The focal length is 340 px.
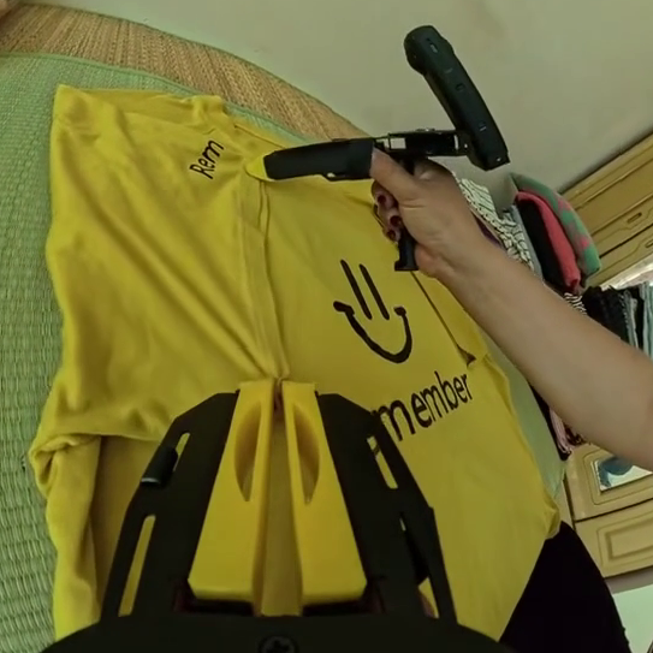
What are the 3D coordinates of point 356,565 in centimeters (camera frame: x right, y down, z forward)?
(0.8, 4.9, 5.8)

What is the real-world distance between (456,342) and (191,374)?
1.557 ft

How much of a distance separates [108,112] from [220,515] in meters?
0.40

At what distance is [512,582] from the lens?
34.5cm

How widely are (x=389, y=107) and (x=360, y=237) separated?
0.75 metres

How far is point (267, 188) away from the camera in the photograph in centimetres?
39.7

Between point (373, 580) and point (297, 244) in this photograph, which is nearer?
point (373, 580)

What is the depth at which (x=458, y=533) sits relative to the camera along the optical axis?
1.035 feet

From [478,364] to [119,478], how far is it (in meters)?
0.60

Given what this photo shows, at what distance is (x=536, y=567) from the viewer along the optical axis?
0.42 metres

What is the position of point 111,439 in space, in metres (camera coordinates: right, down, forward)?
(-0.115, 0.057, 0.150)

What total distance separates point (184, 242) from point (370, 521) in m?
0.26

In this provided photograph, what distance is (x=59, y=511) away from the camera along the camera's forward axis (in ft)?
0.34

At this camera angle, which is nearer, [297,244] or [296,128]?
[297,244]

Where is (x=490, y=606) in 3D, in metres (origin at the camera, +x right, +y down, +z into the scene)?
(0.213, 0.316, 0.289)

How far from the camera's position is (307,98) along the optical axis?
0.81 meters

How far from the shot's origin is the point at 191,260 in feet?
0.84

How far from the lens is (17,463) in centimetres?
11.1

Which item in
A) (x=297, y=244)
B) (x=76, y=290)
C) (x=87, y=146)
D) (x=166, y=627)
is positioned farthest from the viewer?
(x=297, y=244)

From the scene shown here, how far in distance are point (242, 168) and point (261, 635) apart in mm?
427

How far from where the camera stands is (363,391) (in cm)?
32.9

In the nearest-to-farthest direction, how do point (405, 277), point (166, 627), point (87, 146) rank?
point (166, 627) < point (87, 146) < point (405, 277)

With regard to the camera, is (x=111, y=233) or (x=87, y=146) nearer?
(x=111, y=233)
